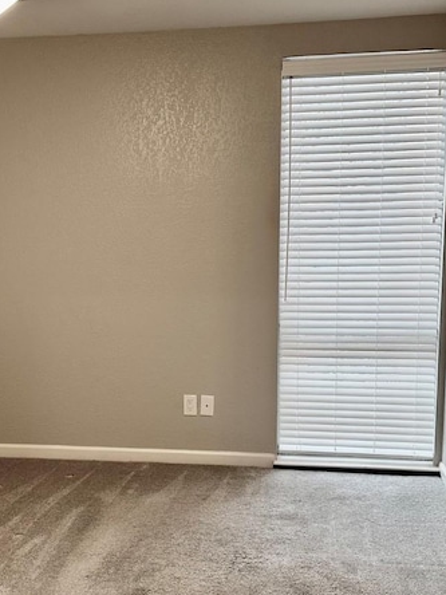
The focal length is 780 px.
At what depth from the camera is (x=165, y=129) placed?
4.41 meters

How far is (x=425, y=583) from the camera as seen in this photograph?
10.1 ft

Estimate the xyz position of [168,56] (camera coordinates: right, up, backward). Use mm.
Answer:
(-307, 1312, -4375)

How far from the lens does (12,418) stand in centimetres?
468

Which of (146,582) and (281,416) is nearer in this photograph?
(146,582)

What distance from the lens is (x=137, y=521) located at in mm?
3632

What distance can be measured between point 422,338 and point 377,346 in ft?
0.80

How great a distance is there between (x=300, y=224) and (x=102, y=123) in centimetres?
125

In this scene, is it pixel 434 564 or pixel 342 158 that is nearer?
pixel 434 564

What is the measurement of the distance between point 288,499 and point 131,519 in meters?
0.83

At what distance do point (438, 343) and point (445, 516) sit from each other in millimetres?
978

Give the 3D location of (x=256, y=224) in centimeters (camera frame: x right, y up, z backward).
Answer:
(18, 40, -441)

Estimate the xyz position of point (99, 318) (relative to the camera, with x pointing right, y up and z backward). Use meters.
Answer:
(-0.73, -0.12, -4.56)

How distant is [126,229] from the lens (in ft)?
14.7

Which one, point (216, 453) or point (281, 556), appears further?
point (216, 453)

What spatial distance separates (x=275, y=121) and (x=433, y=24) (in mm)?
924

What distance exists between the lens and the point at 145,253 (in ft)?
14.7

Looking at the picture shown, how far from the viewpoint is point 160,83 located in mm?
4394

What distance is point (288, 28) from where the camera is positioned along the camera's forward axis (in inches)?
169

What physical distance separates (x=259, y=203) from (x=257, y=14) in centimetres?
96

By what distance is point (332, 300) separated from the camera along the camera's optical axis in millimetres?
4408
